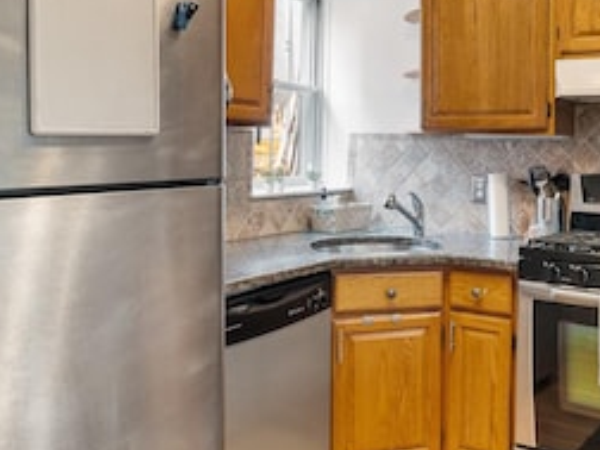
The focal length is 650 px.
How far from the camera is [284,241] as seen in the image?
9.67 feet

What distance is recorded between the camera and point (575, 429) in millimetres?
2241

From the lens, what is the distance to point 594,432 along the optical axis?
2.19m

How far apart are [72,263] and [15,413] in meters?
0.29

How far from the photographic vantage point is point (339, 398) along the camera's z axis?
2.56 meters

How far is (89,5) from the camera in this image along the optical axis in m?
1.45

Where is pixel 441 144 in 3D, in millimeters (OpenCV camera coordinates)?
(705, -399, 3109)

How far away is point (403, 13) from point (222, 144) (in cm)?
177

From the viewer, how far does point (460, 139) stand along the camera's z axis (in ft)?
10.00

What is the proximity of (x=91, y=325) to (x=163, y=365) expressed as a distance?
22 centimetres

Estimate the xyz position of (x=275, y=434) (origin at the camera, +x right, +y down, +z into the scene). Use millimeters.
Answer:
(-52, 688, 2345)

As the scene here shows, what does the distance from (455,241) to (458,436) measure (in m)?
0.81

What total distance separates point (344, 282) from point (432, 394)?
583 mm

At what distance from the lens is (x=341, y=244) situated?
2899mm

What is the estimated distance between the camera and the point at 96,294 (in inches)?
61.4

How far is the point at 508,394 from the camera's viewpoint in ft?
7.97

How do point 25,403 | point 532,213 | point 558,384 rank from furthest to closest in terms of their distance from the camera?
point 532,213 > point 558,384 > point 25,403

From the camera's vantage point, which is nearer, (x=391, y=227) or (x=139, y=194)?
(x=139, y=194)

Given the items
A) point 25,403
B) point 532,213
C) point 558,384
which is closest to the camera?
point 25,403

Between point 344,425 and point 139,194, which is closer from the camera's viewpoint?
point 139,194

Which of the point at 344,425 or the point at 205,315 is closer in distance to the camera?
the point at 205,315

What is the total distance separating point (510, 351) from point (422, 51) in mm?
1337

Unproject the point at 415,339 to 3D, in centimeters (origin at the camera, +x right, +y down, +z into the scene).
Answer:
(47, 44, 256)
